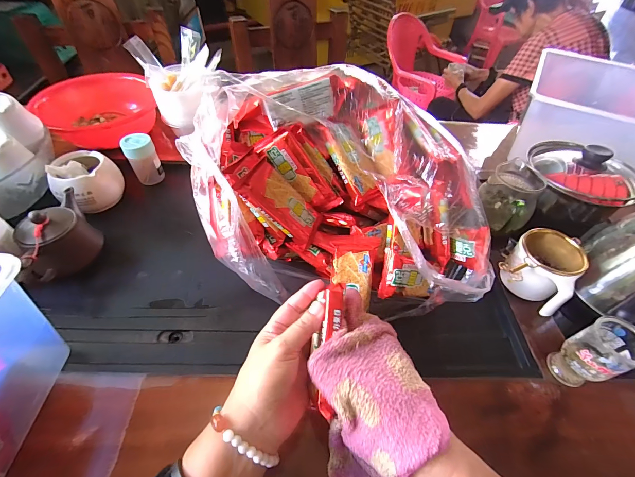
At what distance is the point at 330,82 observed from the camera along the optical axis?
0.375 m

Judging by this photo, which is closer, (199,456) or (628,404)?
(199,456)

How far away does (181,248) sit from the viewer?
0.472m

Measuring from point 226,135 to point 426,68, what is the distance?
2584 millimetres

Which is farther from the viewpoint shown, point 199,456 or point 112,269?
point 112,269

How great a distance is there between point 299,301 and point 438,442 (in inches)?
6.74

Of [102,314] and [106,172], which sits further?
[106,172]

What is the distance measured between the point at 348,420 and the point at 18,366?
0.313 metres

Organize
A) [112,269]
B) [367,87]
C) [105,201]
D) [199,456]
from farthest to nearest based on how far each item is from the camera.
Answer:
[105,201], [112,269], [367,87], [199,456]

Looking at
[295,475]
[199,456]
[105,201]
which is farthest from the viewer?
[105,201]

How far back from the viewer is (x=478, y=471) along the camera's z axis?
8.84 inches

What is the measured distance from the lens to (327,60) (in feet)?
4.070

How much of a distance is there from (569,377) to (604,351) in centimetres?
6.8

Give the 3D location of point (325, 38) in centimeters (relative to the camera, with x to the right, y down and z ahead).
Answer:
(3.1, -78.2, 118.7)

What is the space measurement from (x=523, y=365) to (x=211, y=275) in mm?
425

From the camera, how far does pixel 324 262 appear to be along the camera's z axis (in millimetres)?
393

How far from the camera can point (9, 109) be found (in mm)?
455

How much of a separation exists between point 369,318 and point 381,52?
8.823 feet

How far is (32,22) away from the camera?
952 mm

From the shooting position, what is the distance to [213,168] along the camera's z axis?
13.05 inches

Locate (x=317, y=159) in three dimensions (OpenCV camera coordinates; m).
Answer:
(0.000, -0.103, 0.394)

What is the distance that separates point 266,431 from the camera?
0.244 metres

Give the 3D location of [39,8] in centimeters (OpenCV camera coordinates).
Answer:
(-142.6, -118.0, 156.0)
